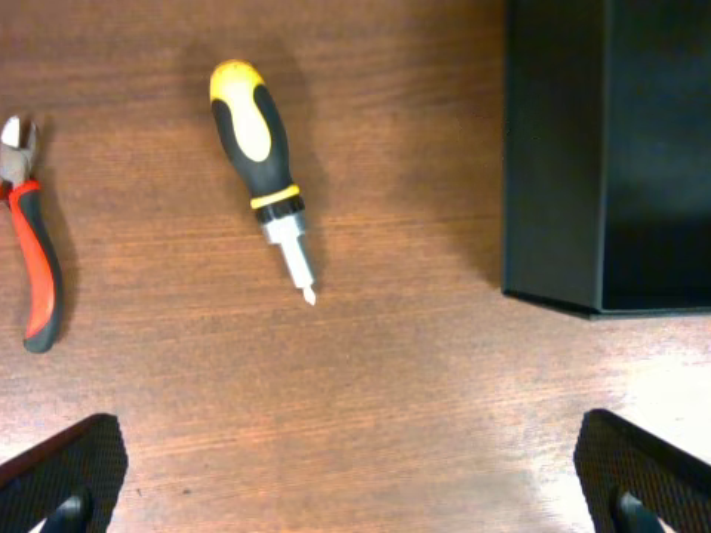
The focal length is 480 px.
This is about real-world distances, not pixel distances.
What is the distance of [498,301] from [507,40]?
142 millimetres

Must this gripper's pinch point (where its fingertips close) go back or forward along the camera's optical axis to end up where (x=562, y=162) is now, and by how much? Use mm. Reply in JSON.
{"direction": "forward", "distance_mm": 112}

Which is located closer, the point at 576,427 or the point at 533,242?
the point at 533,242

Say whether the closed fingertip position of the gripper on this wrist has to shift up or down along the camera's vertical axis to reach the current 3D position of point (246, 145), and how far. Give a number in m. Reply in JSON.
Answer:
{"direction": "up", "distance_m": 0.088}

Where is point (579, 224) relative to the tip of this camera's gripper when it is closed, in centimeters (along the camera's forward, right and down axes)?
(9.8, 9.1, -5.1)

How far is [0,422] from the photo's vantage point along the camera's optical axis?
9.43 inches

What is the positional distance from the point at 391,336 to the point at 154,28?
0.198 meters

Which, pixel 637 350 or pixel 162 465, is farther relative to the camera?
pixel 637 350

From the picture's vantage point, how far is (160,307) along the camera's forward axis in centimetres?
24.6

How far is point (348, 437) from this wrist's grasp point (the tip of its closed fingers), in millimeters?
176

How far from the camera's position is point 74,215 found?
0.781 ft

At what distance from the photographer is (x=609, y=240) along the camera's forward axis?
270 millimetres

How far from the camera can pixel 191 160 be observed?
243mm

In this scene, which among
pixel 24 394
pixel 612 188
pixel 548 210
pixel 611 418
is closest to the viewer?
pixel 611 418

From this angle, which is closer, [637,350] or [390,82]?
[390,82]

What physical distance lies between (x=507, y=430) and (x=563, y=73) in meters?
0.188

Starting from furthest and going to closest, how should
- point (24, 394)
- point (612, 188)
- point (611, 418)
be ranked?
point (612, 188) → point (24, 394) → point (611, 418)

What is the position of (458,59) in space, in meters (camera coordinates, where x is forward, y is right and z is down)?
(0.257, 0.055, -0.110)

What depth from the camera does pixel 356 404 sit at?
10.27 inches

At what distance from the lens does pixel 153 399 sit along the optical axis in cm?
24.8

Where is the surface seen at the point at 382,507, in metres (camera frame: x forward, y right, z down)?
(0.266, 0.015, 0.134)

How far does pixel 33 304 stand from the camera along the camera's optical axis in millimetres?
227

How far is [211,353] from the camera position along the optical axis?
0.820ft

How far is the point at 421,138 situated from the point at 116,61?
0.158 m

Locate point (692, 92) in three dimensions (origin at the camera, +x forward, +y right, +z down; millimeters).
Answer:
(271, 192, -99)

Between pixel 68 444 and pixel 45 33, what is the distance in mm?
234

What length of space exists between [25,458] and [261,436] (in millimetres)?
193
